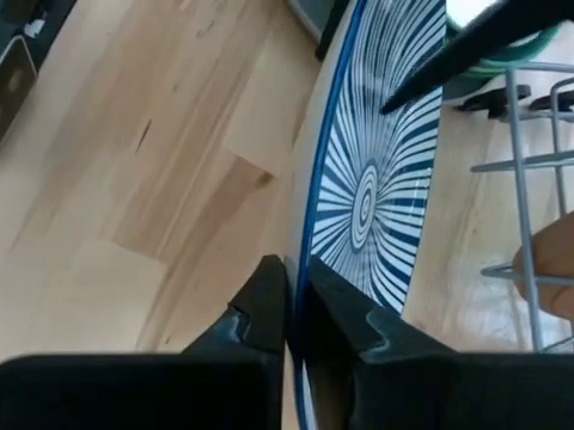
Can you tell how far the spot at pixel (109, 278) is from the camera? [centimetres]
roughly 18.6 centimetres
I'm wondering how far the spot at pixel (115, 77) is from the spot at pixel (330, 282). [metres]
roughly 0.167 metres
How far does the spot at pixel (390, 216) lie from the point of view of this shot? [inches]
roughly 6.1 inches
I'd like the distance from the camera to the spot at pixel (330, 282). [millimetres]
roughly 88 millimetres
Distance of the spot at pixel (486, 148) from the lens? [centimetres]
roughly 34.6 centimetres
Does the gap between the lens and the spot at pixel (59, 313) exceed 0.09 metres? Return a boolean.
true
